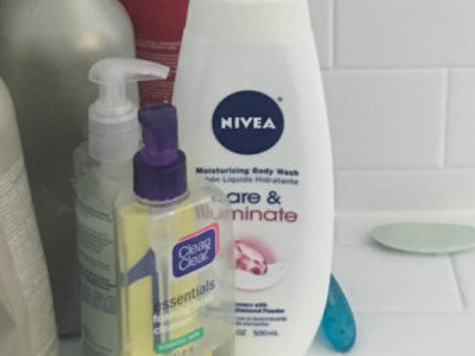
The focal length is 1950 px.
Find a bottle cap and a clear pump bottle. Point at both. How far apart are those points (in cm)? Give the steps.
Bottle cap: at (247, 9), depth ≈ 103.8 cm
Clear pump bottle: at (98, 207), depth ≈ 106.1 cm
Difference across the image ≈ 13.4 cm
Depth difference = 106.1 - 103.8 = 2.3 cm
Straight-line distance = √(difference across the image² + depth difference²) = √(13.4² + 2.3²) = 13.6 cm
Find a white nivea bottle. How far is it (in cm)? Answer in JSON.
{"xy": [263, 152], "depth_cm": 107.0}
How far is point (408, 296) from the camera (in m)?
1.199
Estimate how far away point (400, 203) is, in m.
1.280
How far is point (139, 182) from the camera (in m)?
1.028
